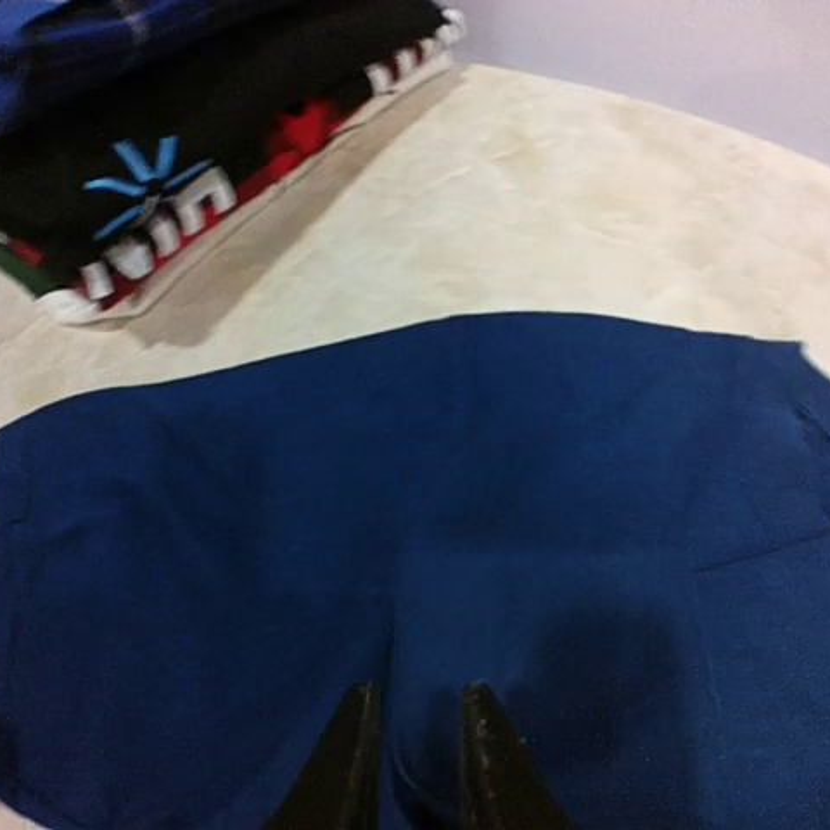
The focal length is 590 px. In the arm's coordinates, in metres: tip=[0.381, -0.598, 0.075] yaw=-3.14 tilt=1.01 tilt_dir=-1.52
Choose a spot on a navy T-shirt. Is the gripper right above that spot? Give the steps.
Navy T-shirt: pixel (472, 519)
Going straight down, the gripper lands at: (436, 723)
Error right in the image ~ 0.011 m
Error up in the image ~ 0.061 m
Image right, in the arm's axes = (cos(yaw), sin(yaw)) = (cos(-3.14), sin(-3.14)) = (-1.000, -0.002)
Image up, in the arm's axes = (-sin(yaw), cos(yaw)) = (0.002, -1.000)
Move = error right * image right + error up * image up = 0.011 * (-1.000, -0.002) + 0.061 * (0.002, -1.000) = (-0.011, -0.061) m
New position = tip + move = (0.381, -0.598) + (-0.011, -0.061) = (0.370, -0.659) m
Distance to move = sqrt((-0.011)**2 + (-0.061)**2) = 0.062 m
Lined up (within 0.02 m)? 0.062 >= 0.02, so no
